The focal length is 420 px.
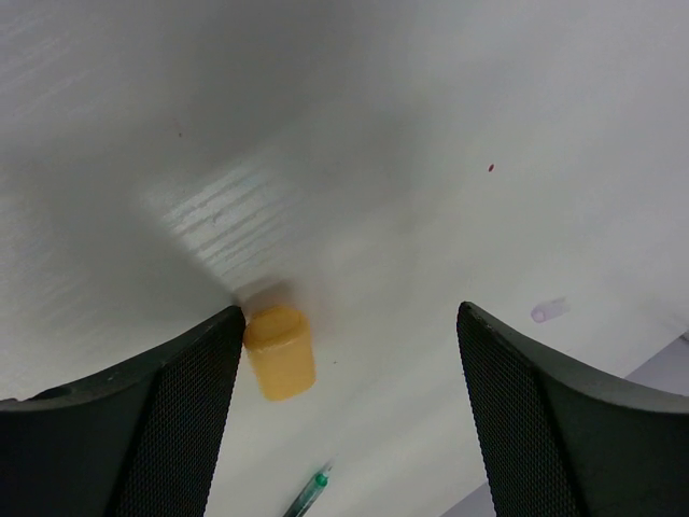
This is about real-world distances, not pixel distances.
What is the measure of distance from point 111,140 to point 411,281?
5.04 inches

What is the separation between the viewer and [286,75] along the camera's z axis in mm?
105

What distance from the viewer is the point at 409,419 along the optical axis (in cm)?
28.9

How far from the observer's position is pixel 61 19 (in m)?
0.079

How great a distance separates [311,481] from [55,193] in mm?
243

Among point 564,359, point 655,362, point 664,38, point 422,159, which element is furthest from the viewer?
point 655,362

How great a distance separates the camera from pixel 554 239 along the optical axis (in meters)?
0.227

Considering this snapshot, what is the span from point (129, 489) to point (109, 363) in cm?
7.0

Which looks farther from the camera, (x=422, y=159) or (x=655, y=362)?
(x=655, y=362)

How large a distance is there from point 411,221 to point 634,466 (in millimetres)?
115

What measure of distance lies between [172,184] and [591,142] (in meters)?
0.176

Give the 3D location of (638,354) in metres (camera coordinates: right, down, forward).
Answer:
(0.370, 0.122, 0.536)

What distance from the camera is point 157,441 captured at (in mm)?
86

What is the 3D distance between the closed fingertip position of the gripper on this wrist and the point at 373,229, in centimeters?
3.2

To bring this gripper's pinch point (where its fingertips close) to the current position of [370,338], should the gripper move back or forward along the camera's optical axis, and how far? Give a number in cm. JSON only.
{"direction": "forward", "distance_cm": 5.1}

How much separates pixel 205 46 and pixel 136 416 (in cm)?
7.8

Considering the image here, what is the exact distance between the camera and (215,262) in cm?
13.0

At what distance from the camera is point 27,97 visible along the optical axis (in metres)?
0.083

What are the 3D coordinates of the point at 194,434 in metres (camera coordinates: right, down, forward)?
(-0.039, 0.044, 0.105)

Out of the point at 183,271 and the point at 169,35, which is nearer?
the point at 169,35

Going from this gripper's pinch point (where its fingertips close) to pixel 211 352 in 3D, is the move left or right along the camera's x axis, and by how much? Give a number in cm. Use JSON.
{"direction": "left", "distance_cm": 3.7}

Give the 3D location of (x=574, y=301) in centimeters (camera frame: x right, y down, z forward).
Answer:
(16.0, 2.9, 30.0)

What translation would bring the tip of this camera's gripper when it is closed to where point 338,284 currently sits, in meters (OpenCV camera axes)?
(-0.003, -0.009, 0.015)

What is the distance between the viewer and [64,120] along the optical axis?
89 mm

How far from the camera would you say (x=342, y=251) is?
0.507 feet

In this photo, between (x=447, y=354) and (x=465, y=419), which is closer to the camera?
(x=447, y=354)

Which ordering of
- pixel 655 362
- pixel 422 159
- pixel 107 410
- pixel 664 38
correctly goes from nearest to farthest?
pixel 107 410 < pixel 422 159 < pixel 664 38 < pixel 655 362
